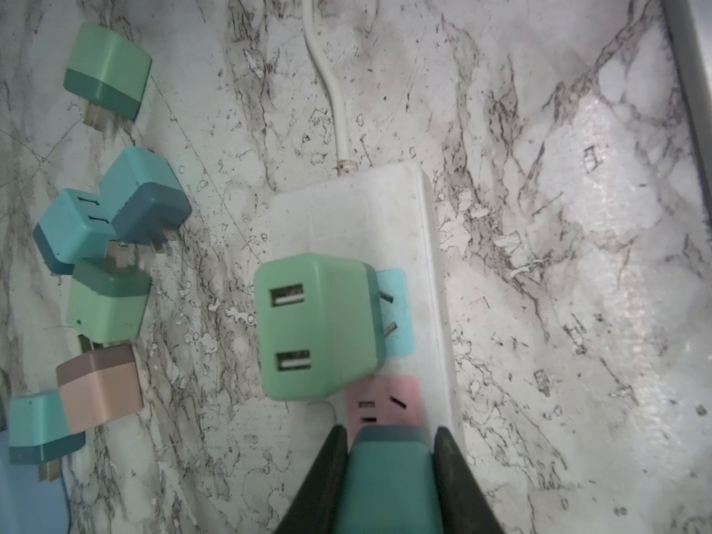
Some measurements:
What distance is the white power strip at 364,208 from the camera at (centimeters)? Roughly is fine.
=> 13
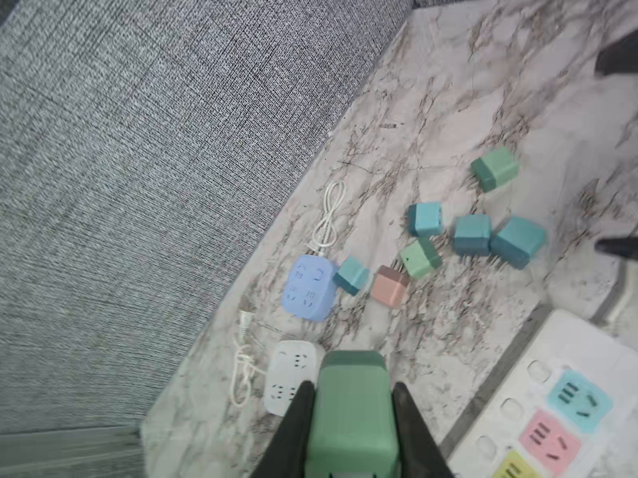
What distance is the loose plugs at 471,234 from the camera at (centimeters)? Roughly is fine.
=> 31
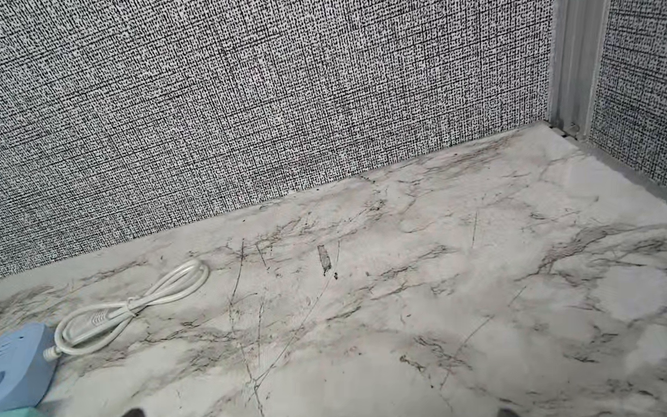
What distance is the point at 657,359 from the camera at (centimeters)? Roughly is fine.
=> 20
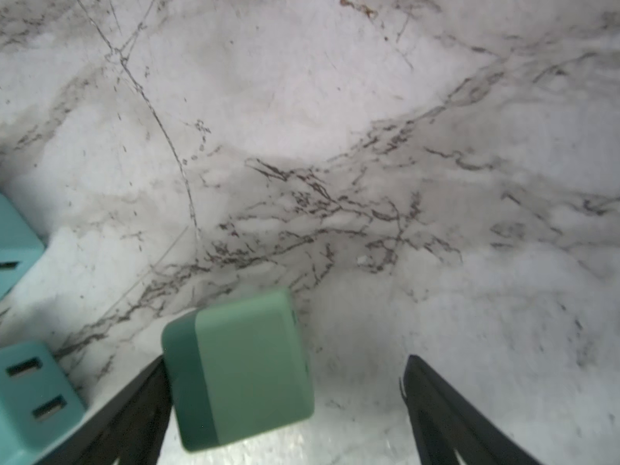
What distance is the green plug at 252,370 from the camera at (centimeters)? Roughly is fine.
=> 8
